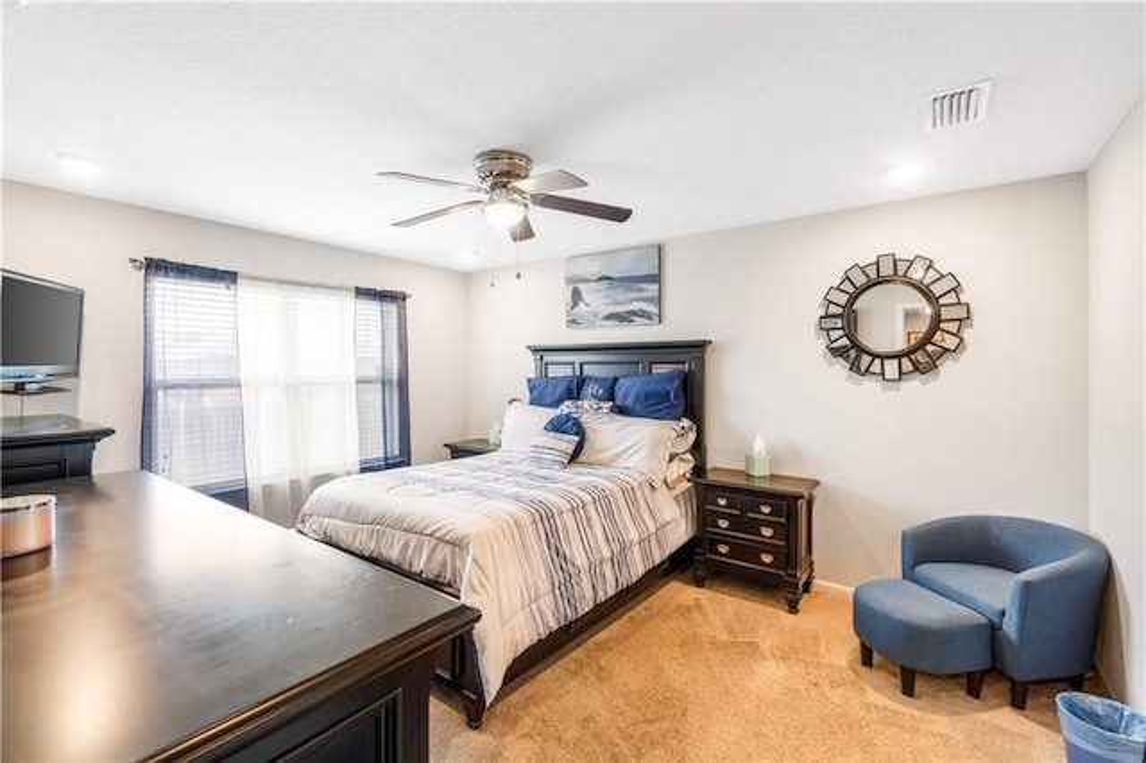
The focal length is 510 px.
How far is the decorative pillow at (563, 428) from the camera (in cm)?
357.8
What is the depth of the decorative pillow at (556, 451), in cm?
346.0
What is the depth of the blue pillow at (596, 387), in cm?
408.6
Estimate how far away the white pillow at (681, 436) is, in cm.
362.7
